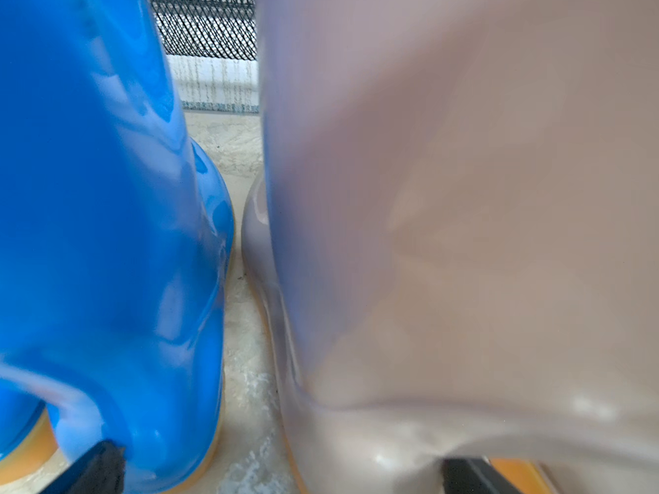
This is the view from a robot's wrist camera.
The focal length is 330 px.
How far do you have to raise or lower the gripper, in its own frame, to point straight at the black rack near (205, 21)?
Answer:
up: 15.0cm
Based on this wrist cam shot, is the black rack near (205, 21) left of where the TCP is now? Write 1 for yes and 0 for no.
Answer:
1
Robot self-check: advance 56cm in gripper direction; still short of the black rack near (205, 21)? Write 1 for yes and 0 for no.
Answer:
0
